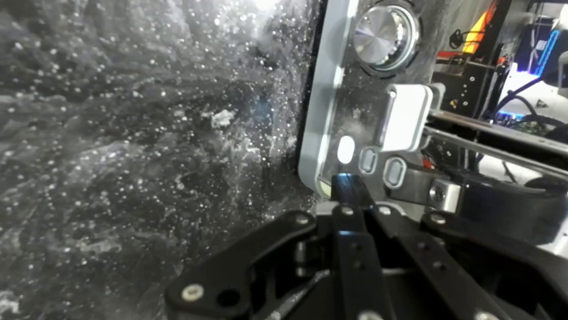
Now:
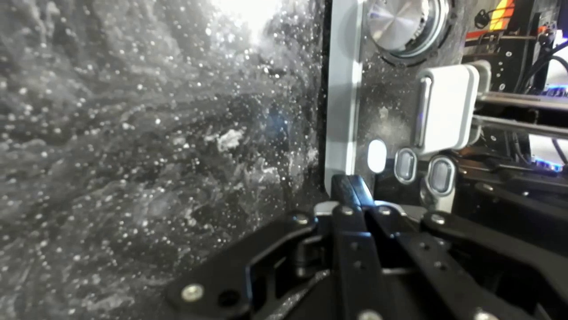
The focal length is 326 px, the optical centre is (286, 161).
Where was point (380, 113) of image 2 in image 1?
[354, 113]
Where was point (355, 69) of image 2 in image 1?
[337, 72]
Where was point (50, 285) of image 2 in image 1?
[52, 223]
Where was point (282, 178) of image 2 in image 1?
[263, 158]
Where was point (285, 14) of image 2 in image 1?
[284, 15]
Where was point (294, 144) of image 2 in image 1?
[277, 130]
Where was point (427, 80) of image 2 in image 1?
[392, 93]
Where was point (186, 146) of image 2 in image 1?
[184, 118]
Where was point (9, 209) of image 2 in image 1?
[27, 152]
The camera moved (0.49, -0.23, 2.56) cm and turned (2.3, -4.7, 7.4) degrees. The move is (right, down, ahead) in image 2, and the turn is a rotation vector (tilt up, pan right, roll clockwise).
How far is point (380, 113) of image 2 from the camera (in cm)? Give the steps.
Match in image 1: (354, 113)
Lens distortion: small
Without the rotation = (354, 113) rotated by (-2.3, 4.7, -7.4) degrees = (376, 115)
Parallax in x = 376 - 380 = -4 px, too small to triangulate
Depth by eye ≈ 15.7 cm
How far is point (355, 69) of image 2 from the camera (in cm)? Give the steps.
Match in image 1: (337, 72)
Lens distortion: small
Without the rotation = (337, 72) rotated by (-2.3, 4.7, -7.4) degrees = (353, 77)
Parallax in y = 77 - 69 = 8 px, too small to triangulate
Depth by eye ≈ 16.2 cm
